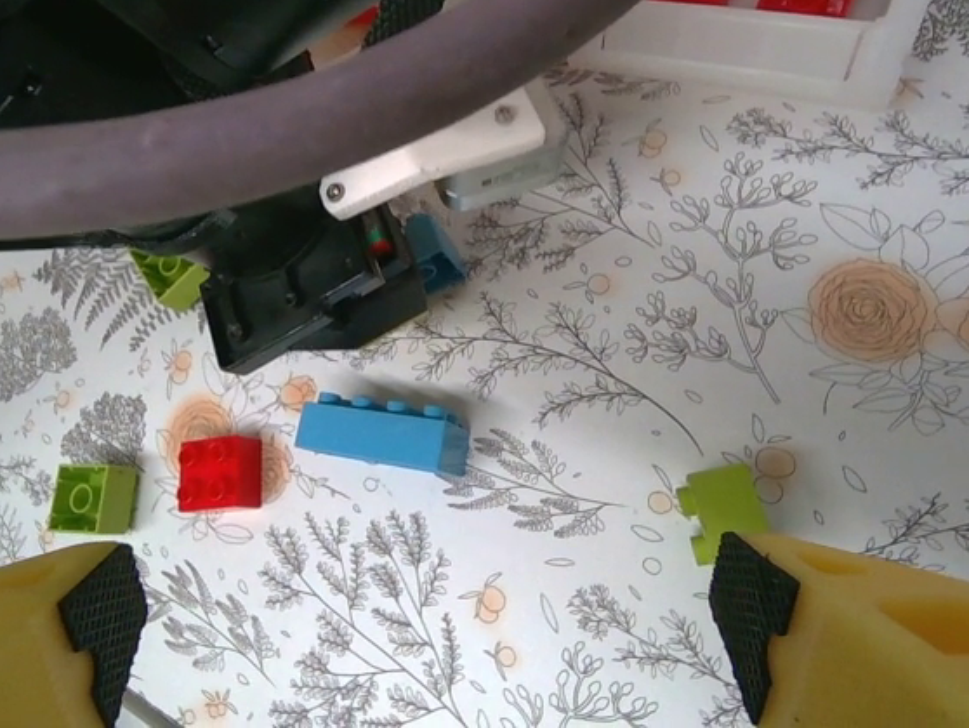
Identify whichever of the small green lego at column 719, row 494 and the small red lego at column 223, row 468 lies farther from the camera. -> the small red lego
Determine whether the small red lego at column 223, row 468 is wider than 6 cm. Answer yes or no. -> no
